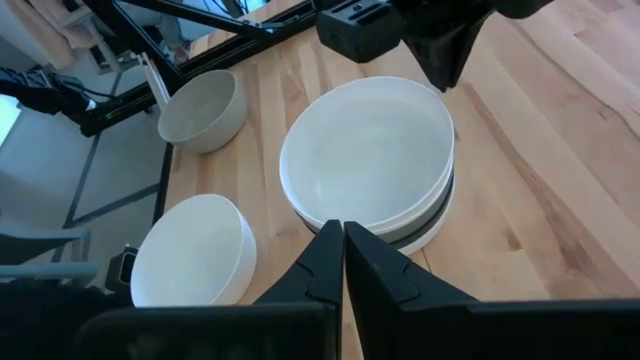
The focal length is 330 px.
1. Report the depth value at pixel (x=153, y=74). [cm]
About 62.9 centimetres
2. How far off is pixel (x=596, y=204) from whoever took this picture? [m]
About 0.298 metres
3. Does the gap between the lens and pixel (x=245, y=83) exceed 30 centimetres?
Yes
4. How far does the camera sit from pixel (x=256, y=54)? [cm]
About 67.7 centimetres
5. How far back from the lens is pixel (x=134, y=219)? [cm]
About 173.3 centimetres
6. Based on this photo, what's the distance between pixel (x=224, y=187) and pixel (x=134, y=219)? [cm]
About 150.5 centimetres
